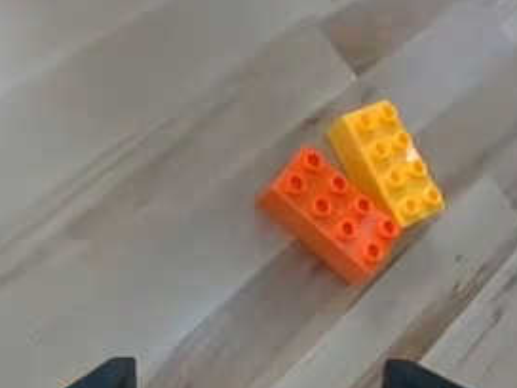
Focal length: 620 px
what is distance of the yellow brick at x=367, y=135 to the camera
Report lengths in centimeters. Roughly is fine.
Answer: 31 centimeters or so.
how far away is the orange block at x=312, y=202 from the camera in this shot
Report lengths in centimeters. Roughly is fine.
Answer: 29 centimeters.
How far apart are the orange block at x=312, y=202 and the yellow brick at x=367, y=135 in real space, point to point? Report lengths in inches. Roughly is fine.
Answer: It comes to 2 inches.
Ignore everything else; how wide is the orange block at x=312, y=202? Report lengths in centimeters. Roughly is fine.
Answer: About 3 centimeters across.
